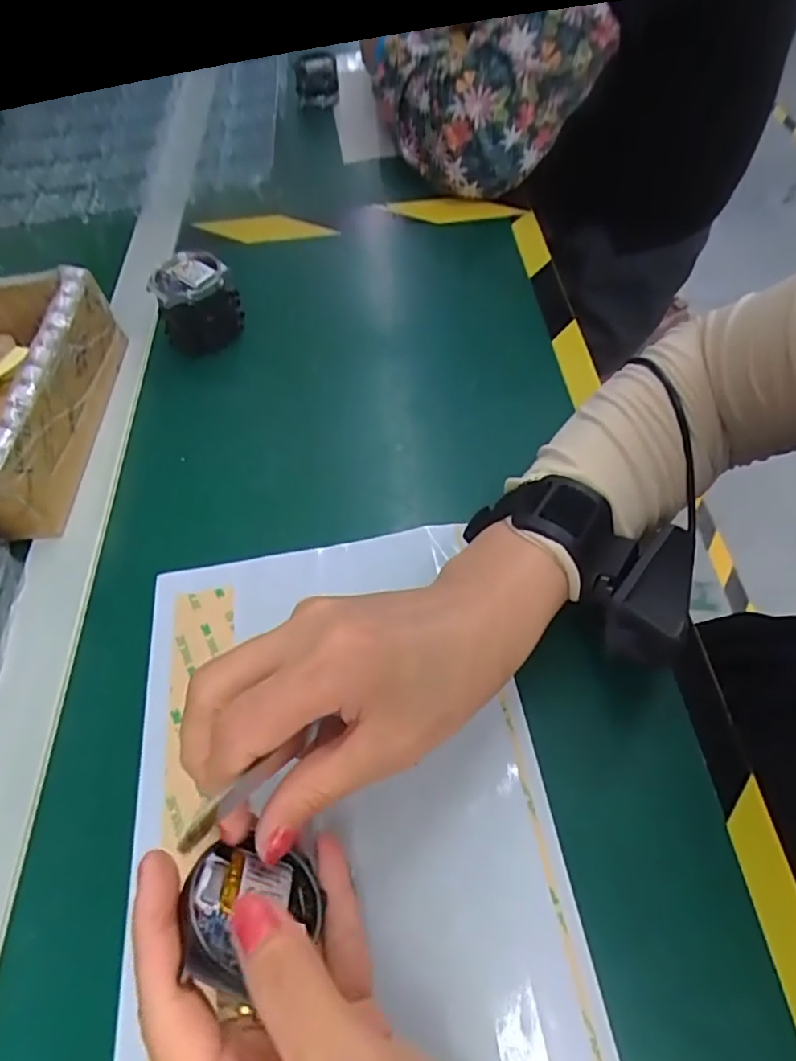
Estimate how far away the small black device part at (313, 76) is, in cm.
60.1
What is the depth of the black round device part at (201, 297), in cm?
42.4
